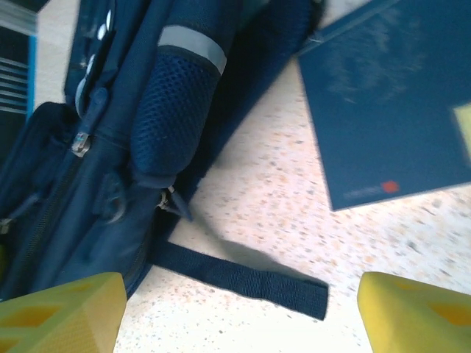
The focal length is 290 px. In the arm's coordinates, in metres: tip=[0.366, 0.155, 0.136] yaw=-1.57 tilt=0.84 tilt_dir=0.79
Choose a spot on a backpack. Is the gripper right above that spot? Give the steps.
Backpack: pixel (105, 167)
Spot straight below the gripper: (358, 244)
Error right in the image ~ -0.120 m
Error up in the image ~ 0.051 m
Image right, in the arm's axes = (cos(yaw), sin(yaw)) = (cos(-1.57), sin(-1.57)) = (0.001, -1.000)
Image up, in the arm's axes = (-sin(yaw), cos(yaw)) = (1.000, 0.001)
Move = error right * image right + error up * image up = -0.120 * (0.001, -1.000) + 0.051 * (1.000, 0.001) = (0.051, 0.120) m
Target = tip + move = (0.366, 0.155) + (0.051, 0.120) = (0.417, 0.275) m
Length of the move = sqrt(0.051**2 + 0.120**2) = 0.130 m
Lined up (within 0.02 m)? 0.130 >= 0.02, so no
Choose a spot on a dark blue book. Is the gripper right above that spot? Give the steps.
Dark blue book: pixel (386, 71)
Spot straight below the gripper: (358, 244)
Error right in the image ~ 0.025 m
Error up in the image ~ 0.107 m
Image right, in the arm's axes = (cos(yaw), sin(yaw)) = (cos(-1.57), sin(-1.57)) = (0.001, -1.000)
Image up, in the arm's axes = (-sin(yaw), cos(yaw)) = (1.000, 0.001)
Move = error right * image right + error up * image up = 0.025 * (0.001, -1.000) + 0.107 * (1.000, 0.001) = (0.107, -0.025) m
Target = tip + move = (0.366, 0.155) + (0.107, -0.025) = (0.473, 0.130) m
Length of the move = sqrt(0.107**2 + (-0.025)**2) = 0.110 m
Lined up (within 0.02 m)? 0.110 >= 0.02, so no
